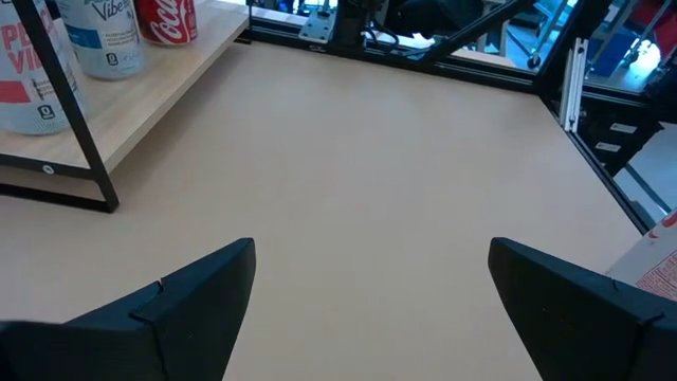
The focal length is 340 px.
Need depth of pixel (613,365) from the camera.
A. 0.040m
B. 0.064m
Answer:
B
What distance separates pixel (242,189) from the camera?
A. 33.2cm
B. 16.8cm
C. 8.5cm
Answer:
A
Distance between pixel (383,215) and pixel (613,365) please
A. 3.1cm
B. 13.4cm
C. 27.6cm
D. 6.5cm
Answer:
C
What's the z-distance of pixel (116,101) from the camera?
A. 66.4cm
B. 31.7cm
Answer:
B
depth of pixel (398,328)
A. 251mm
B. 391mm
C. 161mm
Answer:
A
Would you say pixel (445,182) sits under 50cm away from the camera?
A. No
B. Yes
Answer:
B
